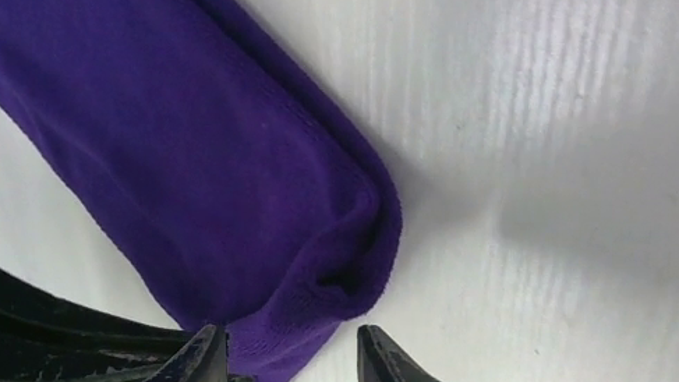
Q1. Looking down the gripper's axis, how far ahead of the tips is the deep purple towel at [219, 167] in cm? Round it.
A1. 9

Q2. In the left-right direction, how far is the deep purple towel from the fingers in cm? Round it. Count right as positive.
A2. -3

